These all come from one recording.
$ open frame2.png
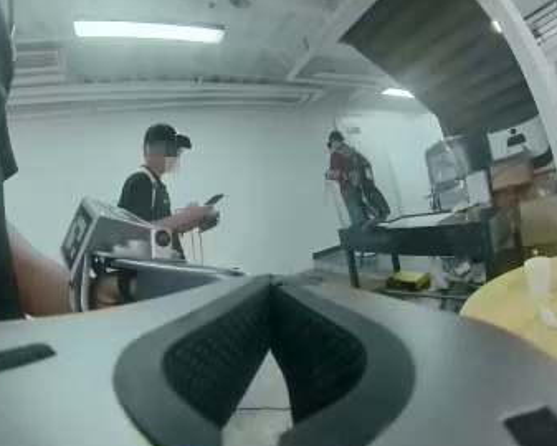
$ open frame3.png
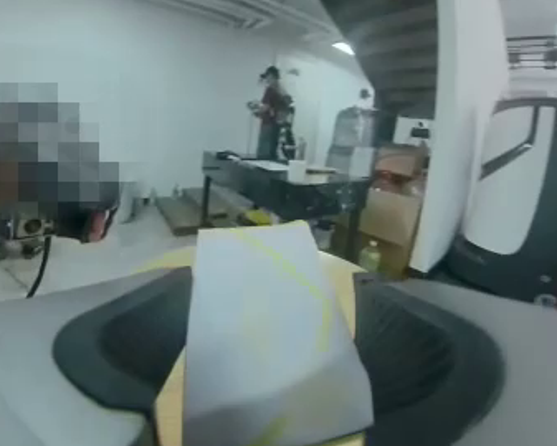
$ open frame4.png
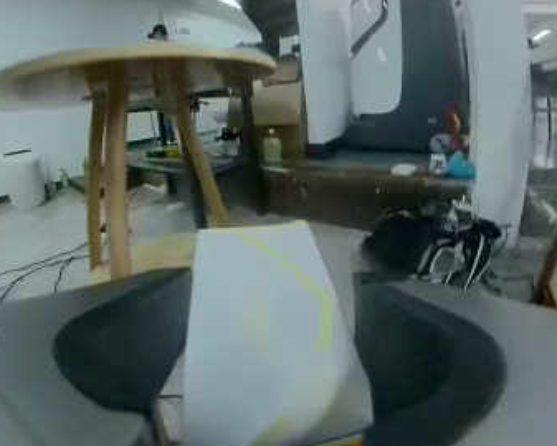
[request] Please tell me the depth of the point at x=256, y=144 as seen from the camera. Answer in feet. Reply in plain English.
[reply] That's 4.9 ft.
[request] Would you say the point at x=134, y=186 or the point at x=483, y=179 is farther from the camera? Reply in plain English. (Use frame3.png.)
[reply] The point at x=134, y=186, by depth.
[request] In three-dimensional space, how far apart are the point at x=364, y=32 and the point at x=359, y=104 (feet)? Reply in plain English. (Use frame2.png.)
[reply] Around 6.4 ft.
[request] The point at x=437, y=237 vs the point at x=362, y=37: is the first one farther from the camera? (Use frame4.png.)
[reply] no
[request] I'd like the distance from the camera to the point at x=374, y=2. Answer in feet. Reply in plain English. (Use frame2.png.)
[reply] Estimated at 5.3 ft.
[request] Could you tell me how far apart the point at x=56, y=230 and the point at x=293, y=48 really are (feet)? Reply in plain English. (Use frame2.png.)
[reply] It comes to 10.5 ft.
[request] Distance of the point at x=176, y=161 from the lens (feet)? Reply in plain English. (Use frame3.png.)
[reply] Approximately 9.2 ft.
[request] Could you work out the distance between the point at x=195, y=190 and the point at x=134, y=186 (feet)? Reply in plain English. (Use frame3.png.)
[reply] Approximately 2.5 ft.
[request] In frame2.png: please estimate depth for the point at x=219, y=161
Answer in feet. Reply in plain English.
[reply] Depth: 9.4 ft.
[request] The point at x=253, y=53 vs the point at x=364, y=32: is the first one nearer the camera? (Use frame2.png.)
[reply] no
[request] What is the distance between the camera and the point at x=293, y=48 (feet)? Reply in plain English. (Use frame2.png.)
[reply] It's roughly 7.3 ft from the lens.
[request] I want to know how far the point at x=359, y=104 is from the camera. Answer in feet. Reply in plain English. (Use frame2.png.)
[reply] Roughly 12.6 ft.
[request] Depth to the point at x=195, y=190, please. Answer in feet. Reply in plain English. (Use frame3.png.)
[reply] It's 10.0 ft away.
